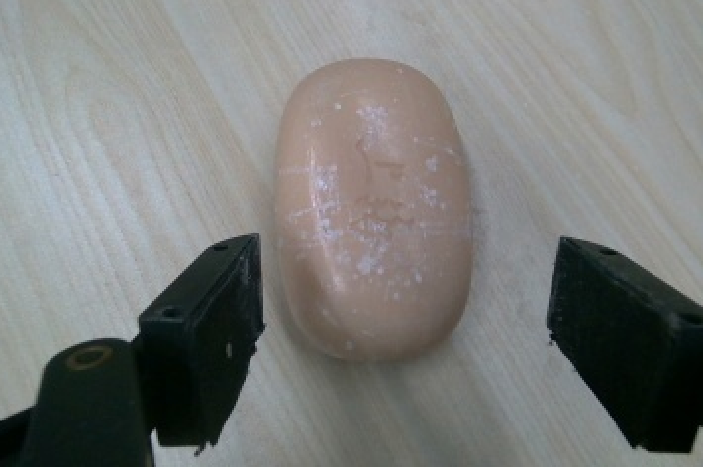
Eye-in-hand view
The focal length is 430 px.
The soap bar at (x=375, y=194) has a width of 5.5 centimetres.
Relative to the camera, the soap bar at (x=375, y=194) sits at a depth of 11.8 centimetres.
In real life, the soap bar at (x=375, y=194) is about 8.8 centimetres long.
